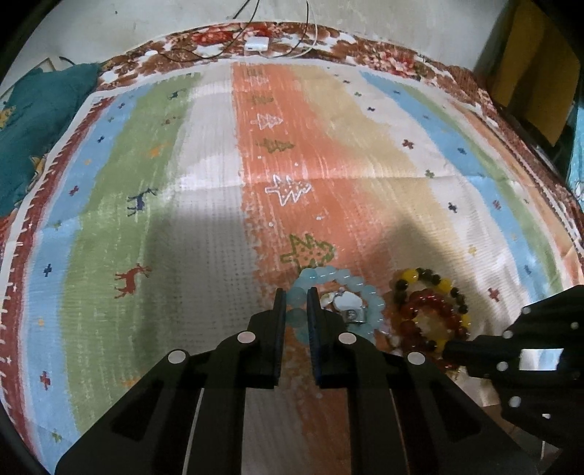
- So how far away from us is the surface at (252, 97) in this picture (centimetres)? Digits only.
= 29.5
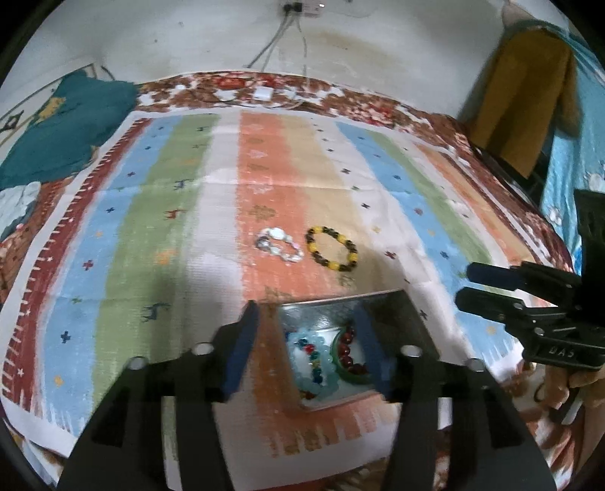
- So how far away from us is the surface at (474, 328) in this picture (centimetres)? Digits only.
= 28.2
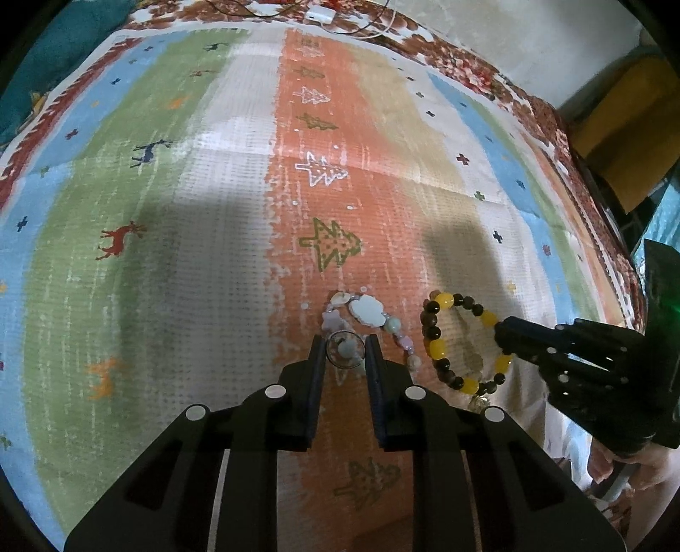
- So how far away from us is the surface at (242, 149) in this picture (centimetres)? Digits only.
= 17.3
